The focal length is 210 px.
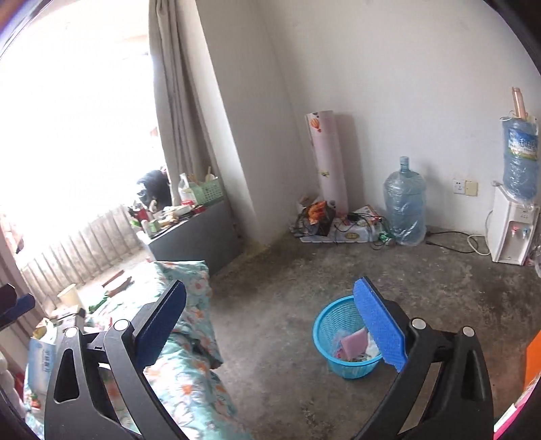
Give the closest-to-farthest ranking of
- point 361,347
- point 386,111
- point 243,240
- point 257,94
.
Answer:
point 361,347 → point 386,111 → point 257,94 → point 243,240

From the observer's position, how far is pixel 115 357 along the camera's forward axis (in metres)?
0.05

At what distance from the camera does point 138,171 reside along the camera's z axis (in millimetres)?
1989

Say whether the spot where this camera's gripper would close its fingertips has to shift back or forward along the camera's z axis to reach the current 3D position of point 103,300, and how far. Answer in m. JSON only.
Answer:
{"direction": "forward", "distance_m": 0.277}

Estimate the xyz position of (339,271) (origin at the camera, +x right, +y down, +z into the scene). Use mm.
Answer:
(378, 256, 1042)

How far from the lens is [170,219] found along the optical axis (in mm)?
1155

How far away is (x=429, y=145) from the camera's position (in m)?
0.89

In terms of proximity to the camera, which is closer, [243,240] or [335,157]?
[335,157]

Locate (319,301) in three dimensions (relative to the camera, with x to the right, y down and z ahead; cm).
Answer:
(23.6, 36.1, 90.3)

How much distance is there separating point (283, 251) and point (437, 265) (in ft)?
3.17

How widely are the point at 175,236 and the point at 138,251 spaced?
4.651 ft

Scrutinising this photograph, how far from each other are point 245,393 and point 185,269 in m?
0.51

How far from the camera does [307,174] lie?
65.14 inches

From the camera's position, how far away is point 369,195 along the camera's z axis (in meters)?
1.35

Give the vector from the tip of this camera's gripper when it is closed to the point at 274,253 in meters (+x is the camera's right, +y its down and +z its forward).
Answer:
(0.034, 0.162, 1.248)

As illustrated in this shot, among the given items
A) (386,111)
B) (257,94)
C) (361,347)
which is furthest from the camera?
(257,94)

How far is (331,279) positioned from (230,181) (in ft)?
2.95

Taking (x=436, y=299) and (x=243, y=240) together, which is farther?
(x=243, y=240)

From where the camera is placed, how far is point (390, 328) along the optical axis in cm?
7.2

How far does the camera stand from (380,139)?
1.11 m

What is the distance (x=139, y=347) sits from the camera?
0.06 m

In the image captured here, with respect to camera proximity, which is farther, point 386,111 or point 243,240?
point 243,240

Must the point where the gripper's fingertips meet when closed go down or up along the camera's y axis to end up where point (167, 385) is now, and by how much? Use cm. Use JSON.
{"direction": "down", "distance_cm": 19.5}

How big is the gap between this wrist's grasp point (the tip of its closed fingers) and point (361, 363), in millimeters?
469

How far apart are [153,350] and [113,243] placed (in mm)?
2507

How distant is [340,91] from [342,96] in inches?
1.43

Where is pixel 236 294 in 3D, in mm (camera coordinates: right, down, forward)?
(-179, 396, 1097)
